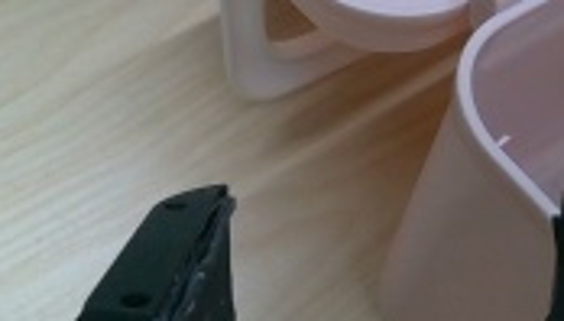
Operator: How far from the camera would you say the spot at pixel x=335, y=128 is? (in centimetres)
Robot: 29.0
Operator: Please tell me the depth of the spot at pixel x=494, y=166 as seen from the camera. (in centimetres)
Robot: 13.7
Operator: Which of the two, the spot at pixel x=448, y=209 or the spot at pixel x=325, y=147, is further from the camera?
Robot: spot at pixel x=325, y=147
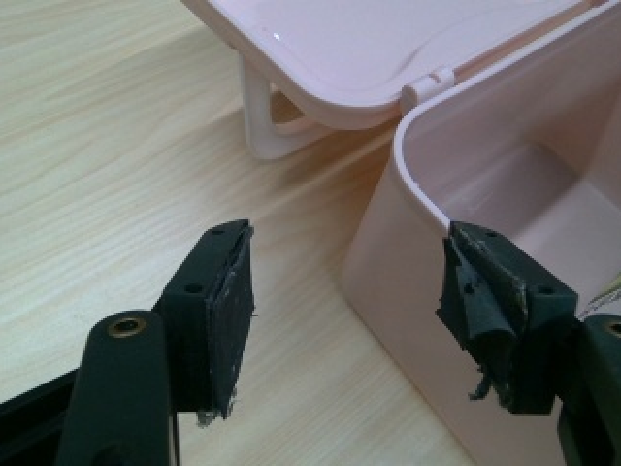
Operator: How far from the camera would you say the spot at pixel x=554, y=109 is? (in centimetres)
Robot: 27.5
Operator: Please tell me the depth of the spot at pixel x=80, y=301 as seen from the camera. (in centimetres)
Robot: 22.8
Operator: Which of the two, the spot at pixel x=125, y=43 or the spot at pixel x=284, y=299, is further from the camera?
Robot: spot at pixel x=125, y=43
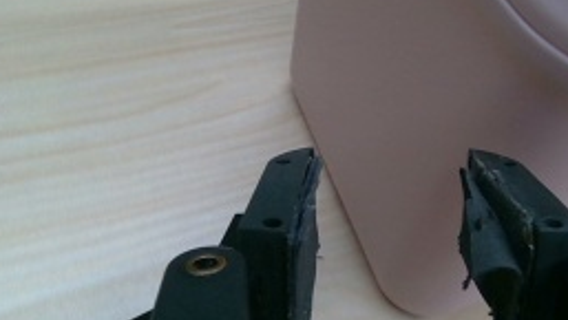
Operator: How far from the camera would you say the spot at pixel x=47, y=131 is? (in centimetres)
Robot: 21.9
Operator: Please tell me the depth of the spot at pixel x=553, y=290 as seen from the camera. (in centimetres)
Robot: 7.0
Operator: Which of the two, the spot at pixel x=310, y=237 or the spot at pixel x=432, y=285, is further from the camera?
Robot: spot at pixel x=432, y=285
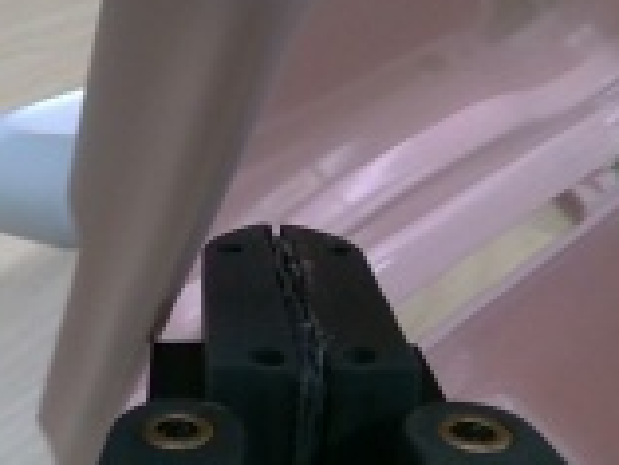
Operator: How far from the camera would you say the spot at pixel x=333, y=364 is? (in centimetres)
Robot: 8.2
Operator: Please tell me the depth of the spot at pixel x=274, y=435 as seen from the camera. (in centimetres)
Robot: 8.2
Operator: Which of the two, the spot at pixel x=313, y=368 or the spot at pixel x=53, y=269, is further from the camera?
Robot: spot at pixel x=53, y=269
